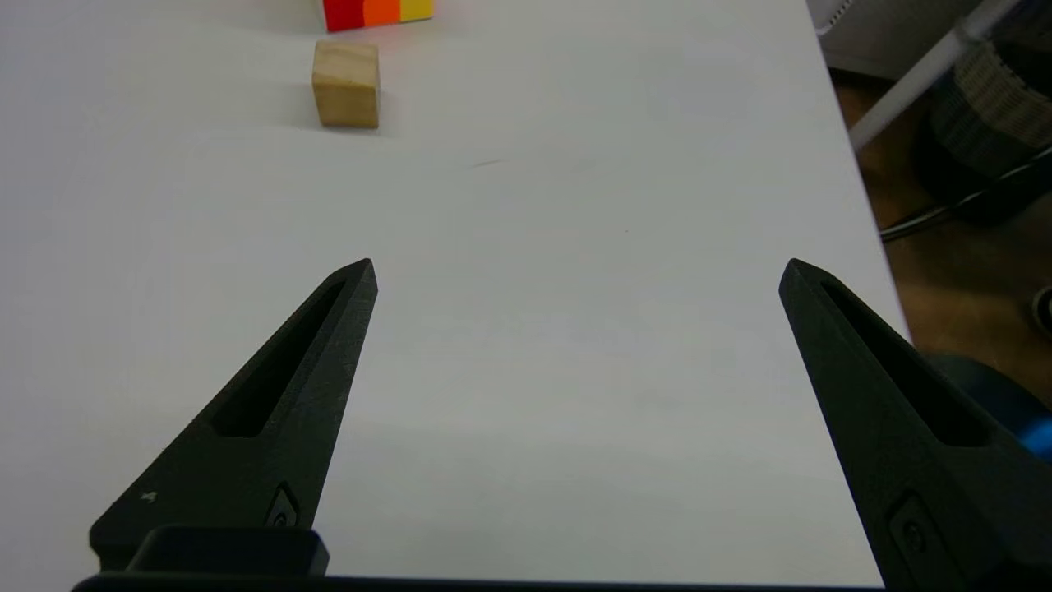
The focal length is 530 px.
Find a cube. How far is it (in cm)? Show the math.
Location: (345, 76)
Endpoints: (344, 126), (346, 43)
Span in pixels = √((346 - 344)² + (126 - 43)²) = 83 px
Physical span ≈ 3.7 cm
Distance from the camera = focal length × physical span / span in pixels = 530 × 3.7 / 83 = 23.6 cm
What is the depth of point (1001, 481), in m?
0.07
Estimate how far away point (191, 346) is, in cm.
19.1
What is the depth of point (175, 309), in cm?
19.6
